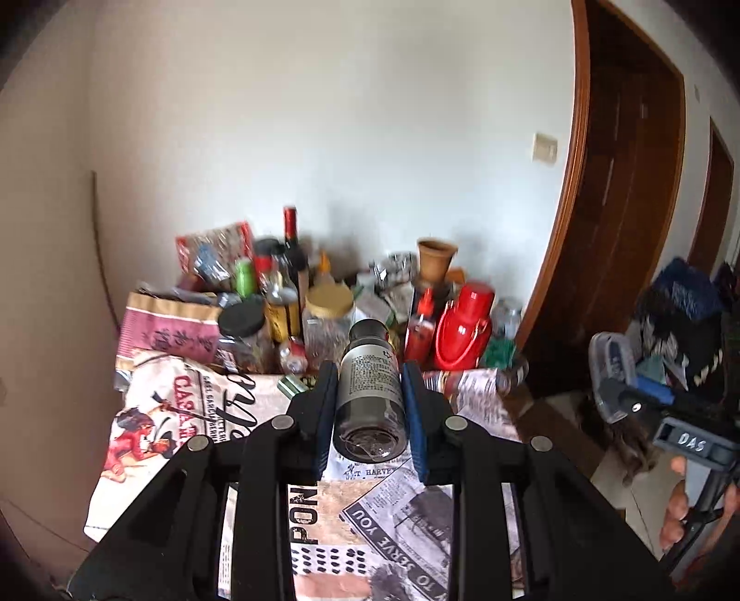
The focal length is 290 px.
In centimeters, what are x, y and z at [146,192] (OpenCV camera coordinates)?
(-62.8, -30.0, 57.5)

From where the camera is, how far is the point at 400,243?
761mm

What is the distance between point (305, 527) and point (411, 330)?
0.41 m

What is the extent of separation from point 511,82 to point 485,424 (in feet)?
2.68

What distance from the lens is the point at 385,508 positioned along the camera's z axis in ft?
1.05

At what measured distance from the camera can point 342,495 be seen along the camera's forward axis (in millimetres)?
334

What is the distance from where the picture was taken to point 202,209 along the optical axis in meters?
0.64

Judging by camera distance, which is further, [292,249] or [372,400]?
[292,249]

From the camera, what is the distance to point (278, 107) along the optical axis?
21.01 inches

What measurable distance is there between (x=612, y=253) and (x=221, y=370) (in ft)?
5.77

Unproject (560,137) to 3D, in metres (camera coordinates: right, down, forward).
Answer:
(0.560, -0.472, 0.596)

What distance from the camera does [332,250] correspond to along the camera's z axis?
2.460 ft

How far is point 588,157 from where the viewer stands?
3.622ft

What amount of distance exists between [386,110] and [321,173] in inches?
8.77

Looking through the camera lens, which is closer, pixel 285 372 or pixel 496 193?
pixel 285 372

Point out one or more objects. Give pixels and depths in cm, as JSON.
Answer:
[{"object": "small bottle", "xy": [370, 393], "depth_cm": 10.0}, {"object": "red flask", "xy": [462, 333], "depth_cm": 49.5}]

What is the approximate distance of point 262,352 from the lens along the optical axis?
1.633 ft

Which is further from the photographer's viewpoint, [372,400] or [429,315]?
[429,315]
